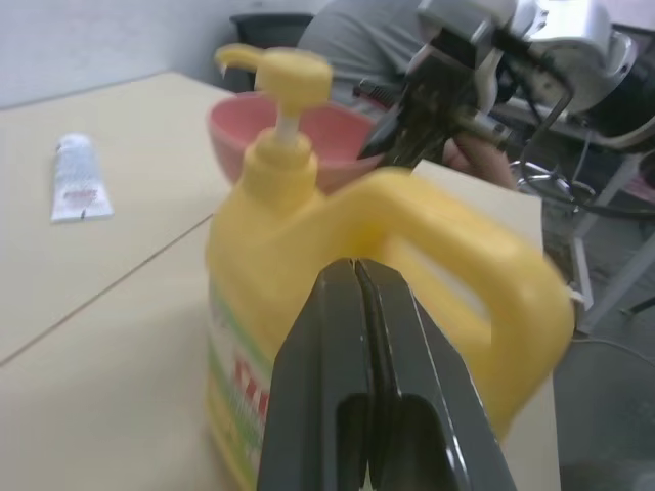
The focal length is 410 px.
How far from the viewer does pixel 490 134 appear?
262 millimetres

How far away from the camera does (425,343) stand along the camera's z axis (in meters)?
0.07

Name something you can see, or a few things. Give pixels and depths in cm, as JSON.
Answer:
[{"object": "handle", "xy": [462, 247], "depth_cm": 10.1}]

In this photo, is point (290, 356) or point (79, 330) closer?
point (290, 356)

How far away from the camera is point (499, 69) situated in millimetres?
288

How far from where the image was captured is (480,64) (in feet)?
0.84

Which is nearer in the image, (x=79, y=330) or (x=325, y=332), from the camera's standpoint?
(x=325, y=332)

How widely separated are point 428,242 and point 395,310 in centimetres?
3.9

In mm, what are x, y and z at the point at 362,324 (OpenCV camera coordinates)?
(6, 13, 67)

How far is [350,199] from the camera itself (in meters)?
0.12

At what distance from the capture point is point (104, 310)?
313 millimetres

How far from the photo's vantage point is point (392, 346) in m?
0.06

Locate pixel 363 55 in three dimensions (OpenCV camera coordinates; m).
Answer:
(0.086, -0.455, 0.956)

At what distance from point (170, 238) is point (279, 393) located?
36.9 cm

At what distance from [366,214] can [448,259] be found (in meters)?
0.03

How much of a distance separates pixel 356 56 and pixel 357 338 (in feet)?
3.32

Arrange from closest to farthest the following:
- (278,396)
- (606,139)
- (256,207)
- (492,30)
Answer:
(278,396) < (256,207) < (492,30) < (606,139)

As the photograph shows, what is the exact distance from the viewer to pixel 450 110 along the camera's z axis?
0.879 feet
